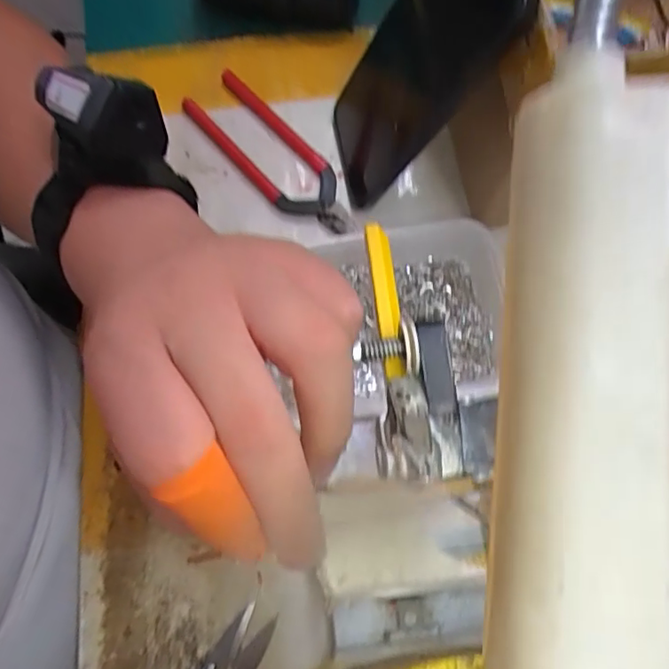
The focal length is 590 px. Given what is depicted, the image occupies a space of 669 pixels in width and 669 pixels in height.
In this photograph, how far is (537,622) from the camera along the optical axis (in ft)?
0.215

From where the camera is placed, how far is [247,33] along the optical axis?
393 mm

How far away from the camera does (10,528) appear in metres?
0.341

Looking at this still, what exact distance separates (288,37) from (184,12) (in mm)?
79

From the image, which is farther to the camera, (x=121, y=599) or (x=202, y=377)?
(x=121, y=599)

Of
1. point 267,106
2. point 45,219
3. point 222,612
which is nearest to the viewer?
point 45,219

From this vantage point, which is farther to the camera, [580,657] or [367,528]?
[367,528]

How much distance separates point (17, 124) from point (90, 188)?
3.06 inches

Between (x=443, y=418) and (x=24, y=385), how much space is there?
270 millimetres

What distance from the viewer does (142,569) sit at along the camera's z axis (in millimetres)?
315

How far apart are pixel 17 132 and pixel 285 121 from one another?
0.158m

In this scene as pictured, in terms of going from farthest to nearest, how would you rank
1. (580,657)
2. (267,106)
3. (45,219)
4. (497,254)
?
(267,106)
(497,254)
(45,219)
(580,657)

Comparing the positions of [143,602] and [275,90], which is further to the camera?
[275,90]

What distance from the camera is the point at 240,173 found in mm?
378

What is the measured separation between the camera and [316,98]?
38.6 centimetres

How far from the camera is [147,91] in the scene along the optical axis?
232 millimetres

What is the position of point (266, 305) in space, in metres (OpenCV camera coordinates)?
(-0.019, -0.008, 0.168)

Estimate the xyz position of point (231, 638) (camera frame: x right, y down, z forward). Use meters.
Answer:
(-0.053, 0.157, 0.305)

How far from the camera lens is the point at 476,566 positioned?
28.8cm

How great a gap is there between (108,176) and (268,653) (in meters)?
0.245

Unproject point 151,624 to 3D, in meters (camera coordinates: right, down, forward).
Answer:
(-0.095, 0.151, 0.307)

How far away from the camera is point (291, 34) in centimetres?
39.2

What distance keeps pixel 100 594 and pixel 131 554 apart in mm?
25
